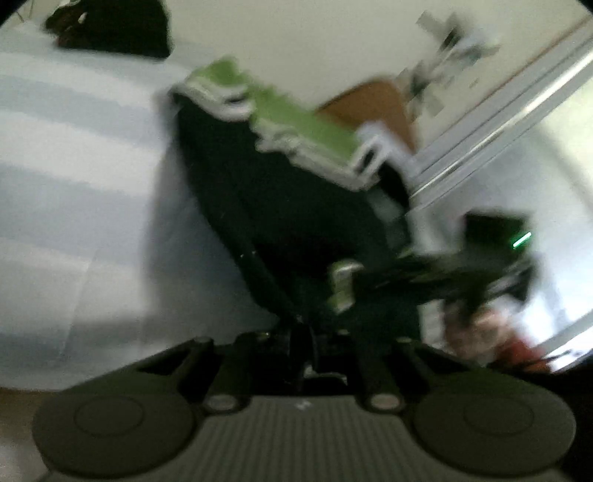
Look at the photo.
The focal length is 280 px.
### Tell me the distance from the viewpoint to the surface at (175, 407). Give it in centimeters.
5.6 centimeters

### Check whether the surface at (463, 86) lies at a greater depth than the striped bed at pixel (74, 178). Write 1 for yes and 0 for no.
1

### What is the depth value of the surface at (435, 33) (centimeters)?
48.1 centimeters

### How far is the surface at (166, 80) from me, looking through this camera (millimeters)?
307 millimeters

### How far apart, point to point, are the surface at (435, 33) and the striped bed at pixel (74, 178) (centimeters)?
79.8 centimeters

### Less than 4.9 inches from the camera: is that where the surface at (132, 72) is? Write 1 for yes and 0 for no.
0

